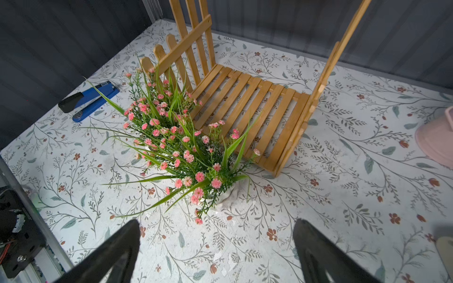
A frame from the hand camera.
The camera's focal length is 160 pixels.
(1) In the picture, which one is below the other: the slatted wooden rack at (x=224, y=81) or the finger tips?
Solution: The finger tips.
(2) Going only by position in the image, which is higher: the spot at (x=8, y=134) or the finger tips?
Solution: The spot at (x=8, y=134).
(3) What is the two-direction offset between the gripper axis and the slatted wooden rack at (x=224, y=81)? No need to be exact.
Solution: Right 6 mm, up 21 mm.
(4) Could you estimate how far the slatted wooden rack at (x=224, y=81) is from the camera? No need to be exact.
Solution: 467 mm.
